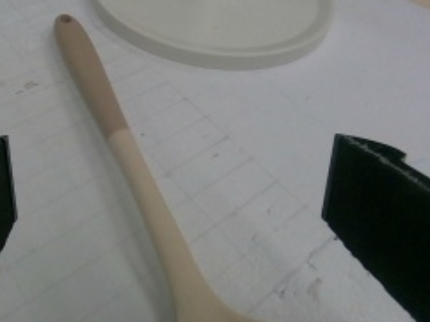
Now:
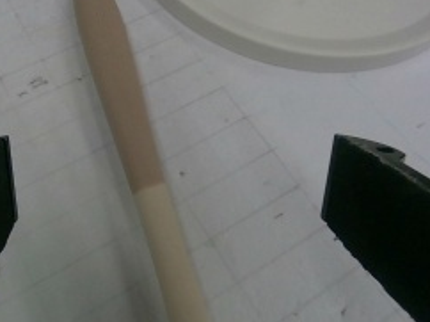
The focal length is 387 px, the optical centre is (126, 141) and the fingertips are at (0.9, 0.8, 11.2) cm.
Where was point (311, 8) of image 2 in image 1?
[225, 29]
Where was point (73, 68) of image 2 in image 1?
[57, 75]
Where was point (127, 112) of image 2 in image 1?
[99, 93]
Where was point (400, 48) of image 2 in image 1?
[296, 47]
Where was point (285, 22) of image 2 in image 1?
[207, 38]
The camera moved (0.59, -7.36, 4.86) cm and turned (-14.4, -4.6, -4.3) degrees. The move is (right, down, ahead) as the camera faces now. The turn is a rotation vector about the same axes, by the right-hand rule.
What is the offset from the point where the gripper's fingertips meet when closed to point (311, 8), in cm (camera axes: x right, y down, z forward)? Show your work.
In image 1: (225, 29)
Lens distortion: small
Without the rotation = (225, 29) rotated by (14.4, 4.6, 4.3) degrees = (286, -82)
Parallax in y = -82 − 8 = -90 px
Pixels from centre = -82 − 141 = -223 px
Depth = (focal length × move down − pixels from centre × move ahead) / parallax = (387 × (-7.36) − (-223) × 4.86) / (-90) = (-2848.32 − (-1083.78)) / (-90) = -1764.54 / (-90) = 19.6 cm
Right of the camera ≈ 9.5 cm
Down from the camera ≈ -6.9 cm
From the fingertips = (right, down, depth) − fingertips = (9.5, -6.9, 19.6) − (0.9, 0.8, 11.2) = (8.6, -7.7, 8.4) cm
Between the fingers? no
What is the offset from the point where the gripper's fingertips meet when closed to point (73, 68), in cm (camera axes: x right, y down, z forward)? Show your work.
In image 1: (57, 75)
Lens distortion: small
Without the rotation = (57, 75) rotated by (14.4, 4.6, 4.3) degrees = (94, -35)
Parallax in y = -35 − 68 = -103 px
Pixels from centre = -35 − 141 = -176 px
Depth = (focal length × move down − pixels from centre × move ahead) / parallax = (387 × (-7.36) − (-176) × 4.86) / (-103) = (-2848.32 − (-855.36)) / (-103) = -1992.96 / (-103) = 19.3 cm
Right of the camera = (x − centre x) × depth / focal length = (73 − 126) × 19.3 / 387 = -2.6 cm
Down from the camera = (y − centre y) × depth / focal length = (68 − 141) × 19.3 / 387 = -3.6 cm
From the fingertips = (right, down, depth) − fingertips = (-2.6, -3.6, 19.3) − (0.9, 0.8, 11.2) = (-3.5, -4.4, 8.1) cm
Between the fingers? no
